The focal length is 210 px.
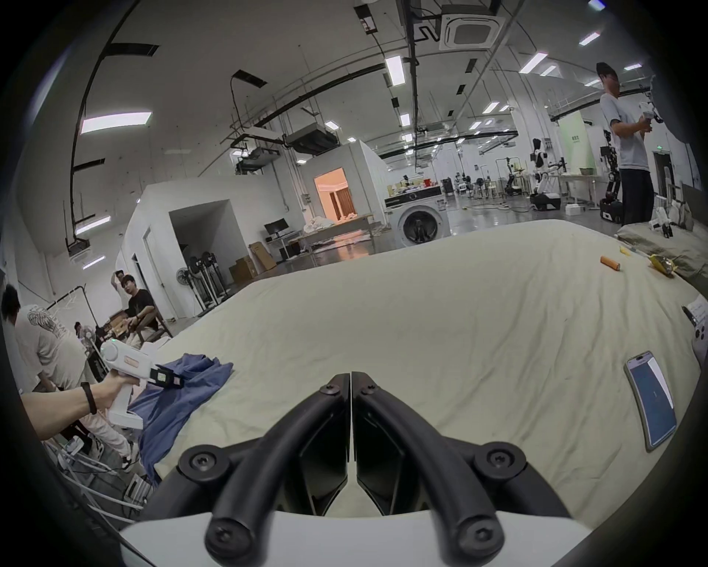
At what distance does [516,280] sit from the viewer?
0.43 meters

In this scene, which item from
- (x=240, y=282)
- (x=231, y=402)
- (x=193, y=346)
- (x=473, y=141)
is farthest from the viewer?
(x=473, y=141)

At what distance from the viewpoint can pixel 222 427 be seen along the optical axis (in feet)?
0.92

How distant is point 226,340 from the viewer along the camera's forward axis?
62.7 cm

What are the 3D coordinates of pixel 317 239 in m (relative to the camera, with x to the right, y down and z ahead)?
(-0.416, -0.505, 2.318)

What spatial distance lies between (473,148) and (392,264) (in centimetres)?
911.2

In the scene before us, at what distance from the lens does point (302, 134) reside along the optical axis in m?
4.90

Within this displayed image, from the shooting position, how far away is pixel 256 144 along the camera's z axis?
5.21 meters

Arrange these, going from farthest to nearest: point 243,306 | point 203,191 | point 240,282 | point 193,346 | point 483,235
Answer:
point 240,282 → point 203,191 → point 243,306 → point 483,235 → point 193,346

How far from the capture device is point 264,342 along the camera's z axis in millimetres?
551

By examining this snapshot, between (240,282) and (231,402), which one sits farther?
(240,282)

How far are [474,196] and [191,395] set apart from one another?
29.897 feet

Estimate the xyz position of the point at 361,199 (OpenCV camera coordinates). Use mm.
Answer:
(258, -2885, 6767)

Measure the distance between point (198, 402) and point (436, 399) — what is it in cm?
49.4

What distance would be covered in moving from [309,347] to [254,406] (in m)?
0.19

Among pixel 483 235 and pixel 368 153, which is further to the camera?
pixel 368 153

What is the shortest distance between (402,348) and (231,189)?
21.309 ft

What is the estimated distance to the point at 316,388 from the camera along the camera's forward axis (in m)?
0.34

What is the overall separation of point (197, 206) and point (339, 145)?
494.7 cm

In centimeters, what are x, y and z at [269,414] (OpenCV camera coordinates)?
(-14.8, 22.8, 30.1)

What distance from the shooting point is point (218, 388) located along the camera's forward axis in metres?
0.39

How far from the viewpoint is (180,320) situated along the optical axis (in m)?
3.88

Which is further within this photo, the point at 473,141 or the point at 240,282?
the point at 473,141
